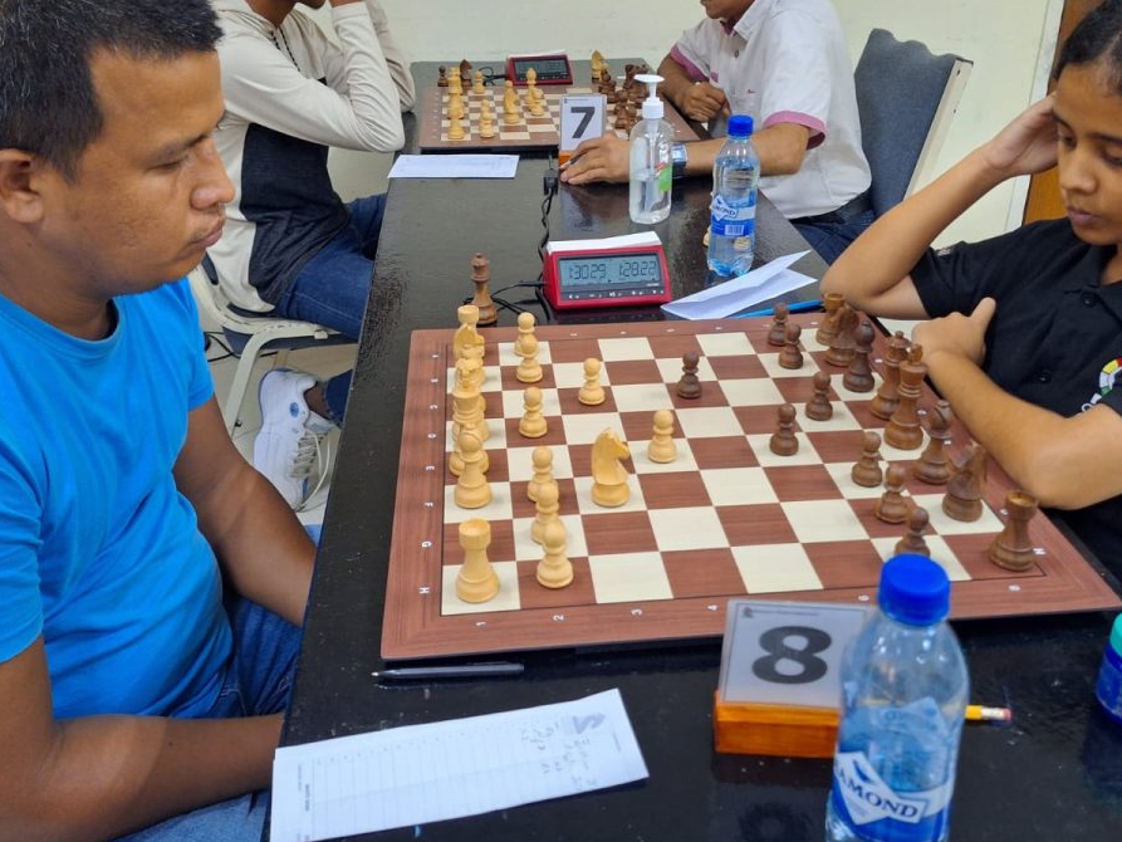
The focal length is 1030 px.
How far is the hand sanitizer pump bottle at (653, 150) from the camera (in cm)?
200.2
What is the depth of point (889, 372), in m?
1.300
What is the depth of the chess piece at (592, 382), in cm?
132.0
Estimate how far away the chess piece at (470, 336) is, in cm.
140.3
